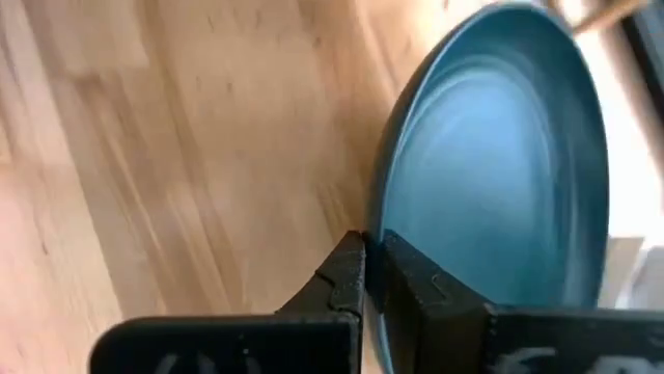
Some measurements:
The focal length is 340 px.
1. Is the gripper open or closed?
The gripper is closed, with its fingertips together at the plate's rim.
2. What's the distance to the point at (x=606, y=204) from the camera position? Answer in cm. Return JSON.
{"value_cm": 19}
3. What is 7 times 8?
It's 56
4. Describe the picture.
A black gripper holds a teal plate by its rim above a light wooden surface.
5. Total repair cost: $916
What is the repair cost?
The repair cost is $916.
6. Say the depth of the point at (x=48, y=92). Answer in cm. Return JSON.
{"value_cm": 16}
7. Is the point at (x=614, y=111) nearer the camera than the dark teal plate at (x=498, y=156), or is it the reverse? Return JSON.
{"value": "dark teal plate at (x=498, y=156)"}
